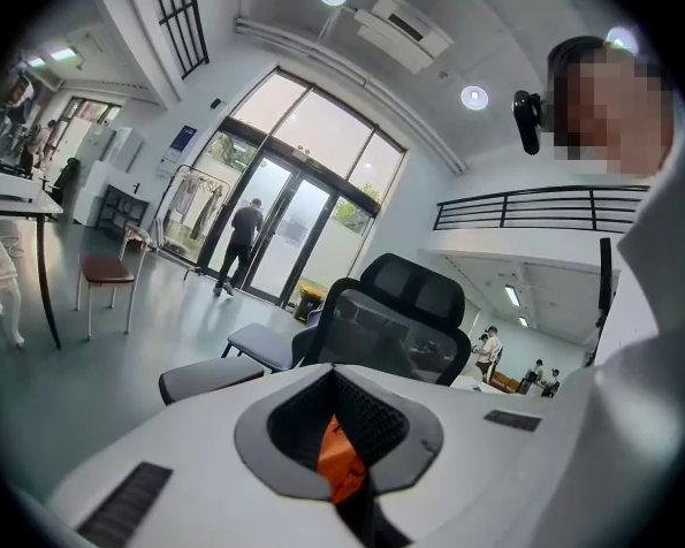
Determine whether the point at <298, 359> is positioned farther from the camera than the point at <214, 150>. Answer: No.
Estimate depth: the point at <199, 189>. Answer: 2.12 meters.
The point at <379, 227> is how far from the camera? Answer: About 3.36 meters from the camera.
How far would I have to move to get from the point at <309, 174> to the point at <214, 150> in a straight line? Answer: About 1.81 meters.
What distance is the point at <229, 339> from the camera at? Answer: The camera is 0.84 meters from the point at <229, 339>.
depth of the point at <366, 253> Answer: Its depth is about 3.33 meters.
